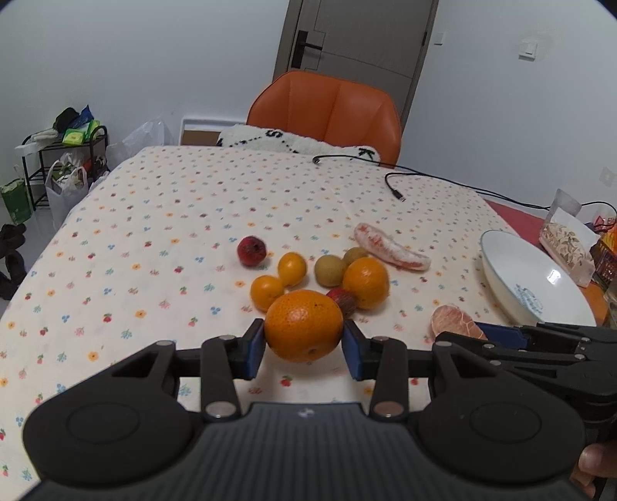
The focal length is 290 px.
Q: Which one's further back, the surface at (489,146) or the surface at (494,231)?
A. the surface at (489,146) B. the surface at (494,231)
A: A.
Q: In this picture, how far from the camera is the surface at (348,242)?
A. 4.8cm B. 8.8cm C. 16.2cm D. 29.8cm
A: D.
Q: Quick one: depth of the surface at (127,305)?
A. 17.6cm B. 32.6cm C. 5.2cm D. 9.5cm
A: A.
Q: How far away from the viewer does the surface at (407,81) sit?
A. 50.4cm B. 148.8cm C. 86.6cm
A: B.
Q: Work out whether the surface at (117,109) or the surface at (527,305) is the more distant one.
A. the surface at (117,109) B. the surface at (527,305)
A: A.
